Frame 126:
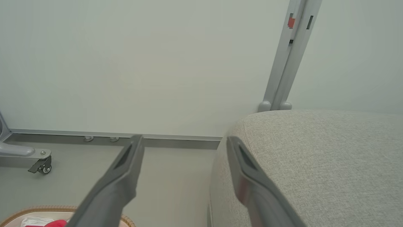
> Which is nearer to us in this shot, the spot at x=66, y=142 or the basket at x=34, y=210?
the basket at x=34, y=210
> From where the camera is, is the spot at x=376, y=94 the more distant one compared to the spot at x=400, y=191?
yes
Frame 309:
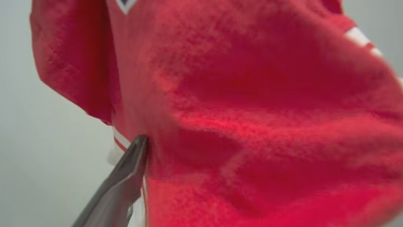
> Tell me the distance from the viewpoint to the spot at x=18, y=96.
16.6 inches
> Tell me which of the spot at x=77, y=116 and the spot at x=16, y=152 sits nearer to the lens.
the spot at x=16, y=152
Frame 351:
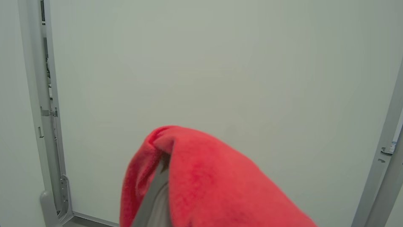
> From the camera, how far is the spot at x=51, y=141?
26.3 inches
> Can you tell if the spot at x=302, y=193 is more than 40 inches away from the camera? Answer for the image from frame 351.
no
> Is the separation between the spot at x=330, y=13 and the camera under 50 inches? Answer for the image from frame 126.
yes
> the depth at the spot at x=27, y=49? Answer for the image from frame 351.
20.8 inches
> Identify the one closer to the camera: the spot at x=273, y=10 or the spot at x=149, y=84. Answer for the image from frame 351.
the spot at x=273, y=10
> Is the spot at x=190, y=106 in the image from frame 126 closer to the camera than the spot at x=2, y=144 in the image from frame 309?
no
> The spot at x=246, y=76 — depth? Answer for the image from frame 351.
22.2 inches
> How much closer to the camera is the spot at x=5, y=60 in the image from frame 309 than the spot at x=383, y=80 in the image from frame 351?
4.4 inches
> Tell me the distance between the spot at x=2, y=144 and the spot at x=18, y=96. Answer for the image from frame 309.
4.4 inches
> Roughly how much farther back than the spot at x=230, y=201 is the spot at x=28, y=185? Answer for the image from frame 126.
10.6 inches
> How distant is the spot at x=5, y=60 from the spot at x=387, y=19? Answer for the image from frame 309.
31.7 inches
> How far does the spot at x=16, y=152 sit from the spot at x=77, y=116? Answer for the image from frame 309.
6.9 inches
